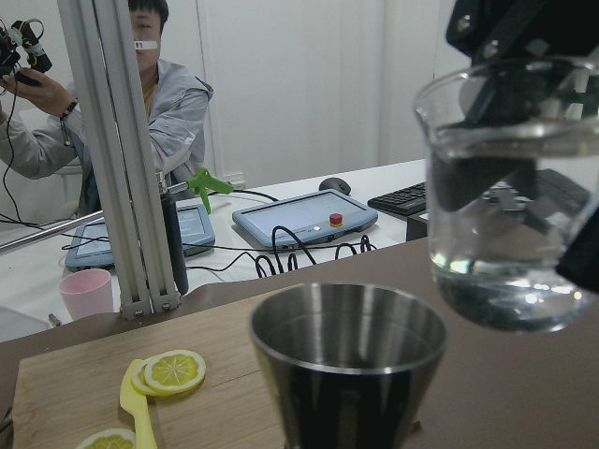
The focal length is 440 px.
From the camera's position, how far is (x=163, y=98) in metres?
1.24

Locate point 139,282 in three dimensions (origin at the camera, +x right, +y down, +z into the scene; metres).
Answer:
(-0.191, 0.066, 0.521)

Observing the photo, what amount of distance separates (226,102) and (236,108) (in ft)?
0.20

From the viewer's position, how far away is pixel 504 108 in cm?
12.4

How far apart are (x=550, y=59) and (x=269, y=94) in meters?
2.54

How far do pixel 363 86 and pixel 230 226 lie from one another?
1649 mm

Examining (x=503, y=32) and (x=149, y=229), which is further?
(x=149, y=229)

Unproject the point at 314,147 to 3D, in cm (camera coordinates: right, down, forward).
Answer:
(9.6, -50.9, 277.9)

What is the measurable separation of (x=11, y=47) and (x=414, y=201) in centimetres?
97.1

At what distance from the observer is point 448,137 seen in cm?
13.4

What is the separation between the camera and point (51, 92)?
1.00m

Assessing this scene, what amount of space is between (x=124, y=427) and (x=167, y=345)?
4.23 inches

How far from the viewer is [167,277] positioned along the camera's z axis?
0.53 meters

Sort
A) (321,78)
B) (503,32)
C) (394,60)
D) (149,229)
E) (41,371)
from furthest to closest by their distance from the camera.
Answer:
(321,78), (394,60), (149,229), (41,371), (503,32)

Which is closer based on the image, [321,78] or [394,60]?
[394,60]

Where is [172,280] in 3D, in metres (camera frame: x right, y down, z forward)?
(-0.157, 0.066, 0.536)

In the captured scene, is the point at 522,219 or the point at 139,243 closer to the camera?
the point at 522,219

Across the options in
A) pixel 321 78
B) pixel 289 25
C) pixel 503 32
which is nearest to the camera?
pixel 503 32

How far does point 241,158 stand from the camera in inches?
102.95

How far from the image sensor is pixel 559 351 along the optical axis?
1.510 feet

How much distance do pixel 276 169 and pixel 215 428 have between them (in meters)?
2.43

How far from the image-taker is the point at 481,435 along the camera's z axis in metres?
0.37

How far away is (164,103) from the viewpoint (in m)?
1.24
